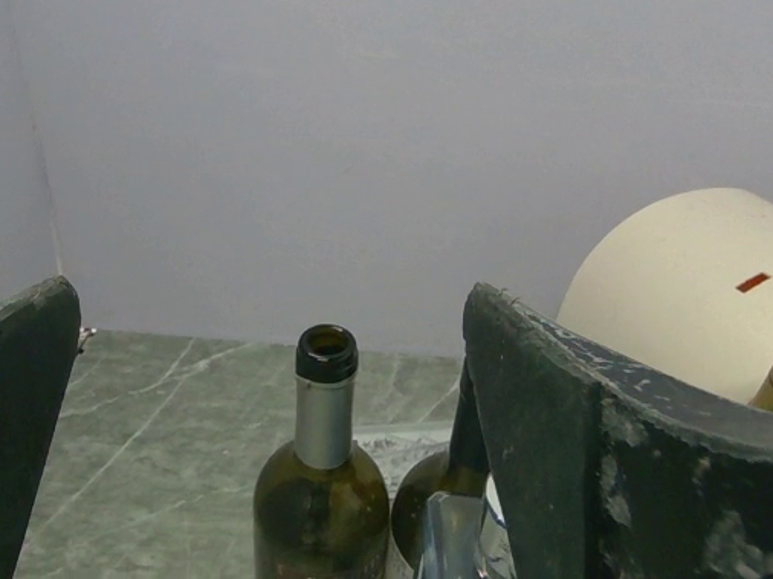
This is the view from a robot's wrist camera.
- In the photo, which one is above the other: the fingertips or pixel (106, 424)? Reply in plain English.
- The fingertips appear above pixel (106, 424) in the photo.
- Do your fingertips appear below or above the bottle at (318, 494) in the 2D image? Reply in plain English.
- The fingertips appear above the bottle at (318, 494) in the 2D image.
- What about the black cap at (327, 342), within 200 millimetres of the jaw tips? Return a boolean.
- true
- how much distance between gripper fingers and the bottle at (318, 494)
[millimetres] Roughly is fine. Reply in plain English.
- Measured at the fingertips, my distance to the bottle at (318, 494) is 218 millimetres.
